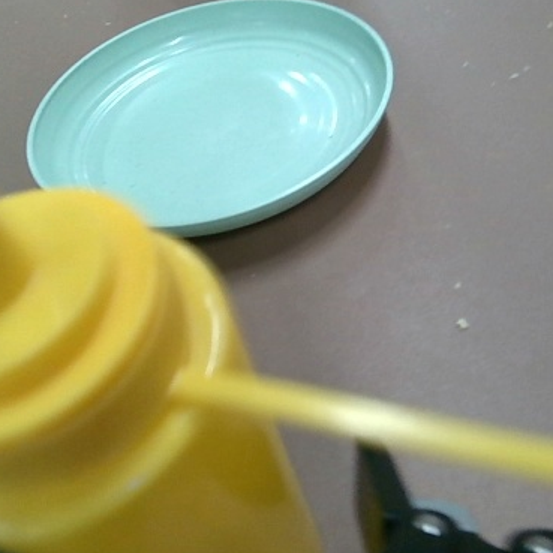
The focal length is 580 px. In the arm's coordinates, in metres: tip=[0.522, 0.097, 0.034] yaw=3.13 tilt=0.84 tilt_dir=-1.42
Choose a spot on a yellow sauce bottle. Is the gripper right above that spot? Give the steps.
Yellow sauce bottle: pixel (24, 349)
Going straight down, the gripper lands at: (260, 502)
Error right in the image ≈ 0.004 m
Error up in the image ≈ -0.029 m (as if seen from straight overhead; perspective puts the point's pixel above the landing spot)
Image right, in the arm's axes = (cos(yaw), sin(yaw)) = (cos(3.13), sin(3.13)) = (-1.000, 0.012)
Image up, in the arm's axes = (-sin(yaw), cos(yaw)) = (-0.012, -1.000)
Move = error right × image right + error up × image up = 0.004 × (-1.000, 0.012) + (-0.029) × (-0.012, -1.000) = (-0.004, 0.029) m
Goal = tip + move = (0.522, 0.097) + (-0.004, 0.029) = (0.518, 0.126) m
Distance to move = √((-0.004)² + 0.029²) = 0.029 m
Lined up (within 0.02 m)? 0.029 ≥ 0.02, so no
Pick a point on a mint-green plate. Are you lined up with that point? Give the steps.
Mint-green plate: pixel (218, 111)
Going straight down, the gripper lands at: (260, 502)
Error right in the image ≈ -0.022 m
Error up in the image ≈ 0.216 m
Image right, in the arm's axes = (cos(yaw), sin(yaw)) = (cos(3.13), sin(3.13)) = (-1.000, 0.012)
Image up, in the arm's axes = (-sin(yaw), cos(yaw)) = (-0.012, -1.000)
Move = error right × image right + error up × image up = -0.022 × (-1.000, 0.012) + 0.216 × (-0.012, -1.000) = (0.019, -0.216) m
Goal = tip + move = (0.522, 0.097) + (0.019, -0.216) = (0.541, -0.119) m
Distance to move = √(0.019² + (-0.216)²) = 0.217 m
Lined up (within 0.02 m)? 0.217 ≥ 0.02, so no
